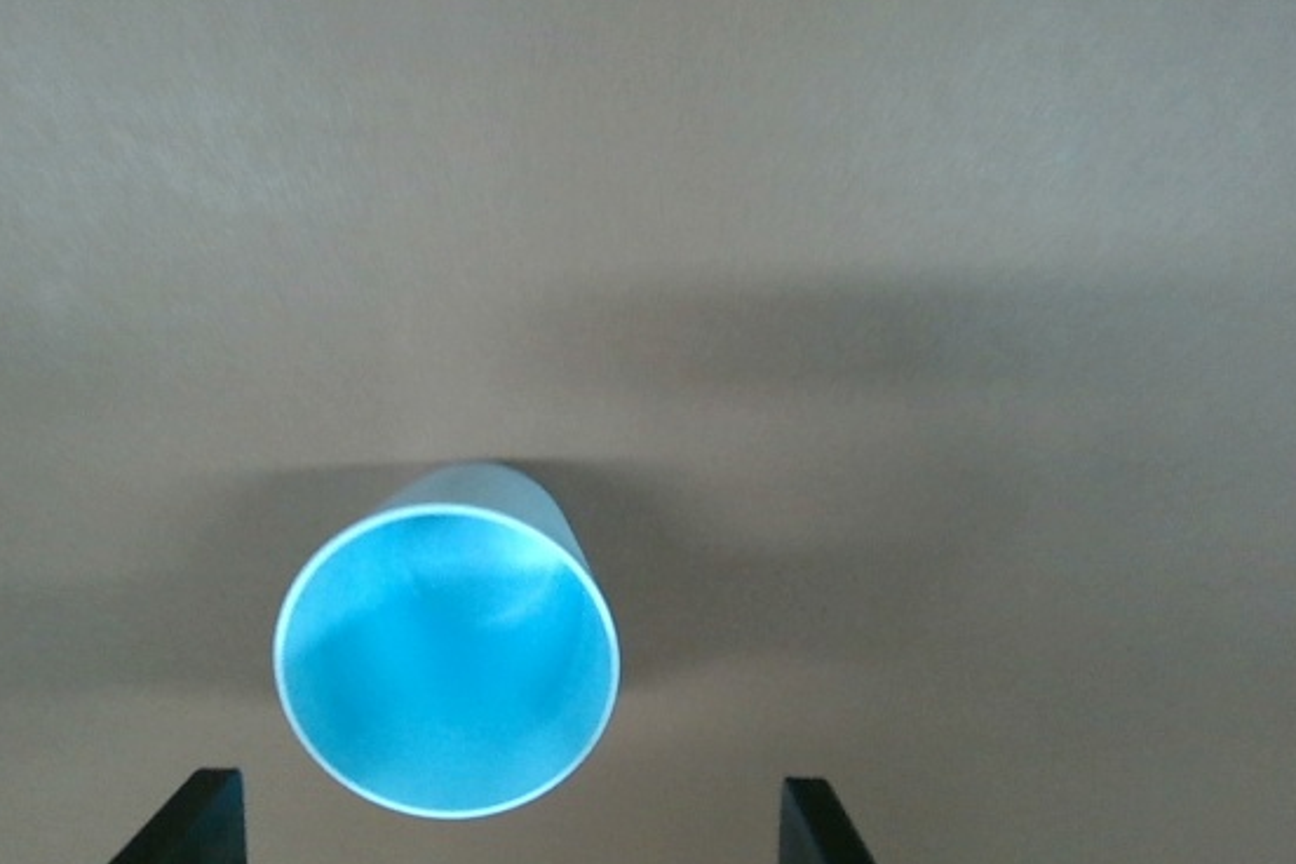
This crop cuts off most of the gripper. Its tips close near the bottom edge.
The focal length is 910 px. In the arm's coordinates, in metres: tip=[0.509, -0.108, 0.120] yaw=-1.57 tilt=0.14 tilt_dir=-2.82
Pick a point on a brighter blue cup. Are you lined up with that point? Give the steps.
Brighter blue cup: pixel (447, 649)
Spot straight below the gripper: (519, 595)
Gap right in the picture ≈ -0.023 m
Gap up in the picture ≈ -0.013 m
Picture right, in the arm's axes = (cos(yaw), sin(yaw)) = (cos(-1.57), sin(-1.57)) = (0.001, -1.000)
Picture up, in the arm's axes = (-sin(yaw), cos(yaw)) = (1.000, 0.001)
Move = gap right · picture right + gap up · picture up = -0.023 · (0.001, -1.000) + (-0.013) · (1.000, 0.001) = (-0.013, 0.023) m
Goal = tip + move = (0.509, -0.108) + (-0.013, 0.023) = (0.496, -0.085) m
Distance to move = √((-0.013)² + 0.023²) = 0.026 m
Lined up (within 0.02 m)? 0.026 ≥ 0.02, so no
